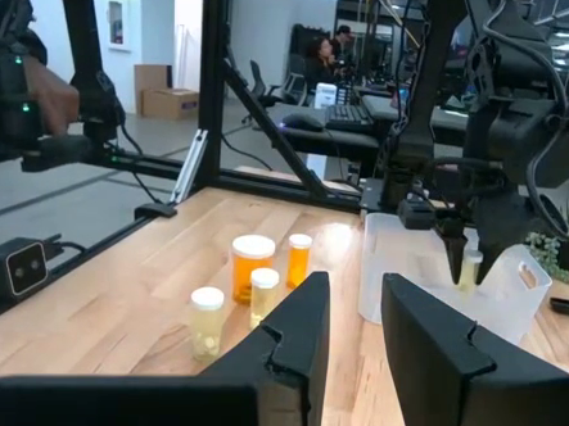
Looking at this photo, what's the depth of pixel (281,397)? 4.8 centimetres.
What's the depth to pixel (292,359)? 6.2 centimetres.
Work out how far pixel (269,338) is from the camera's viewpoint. 7.0 centimetres.
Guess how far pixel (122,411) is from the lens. 3.7 centimetres.
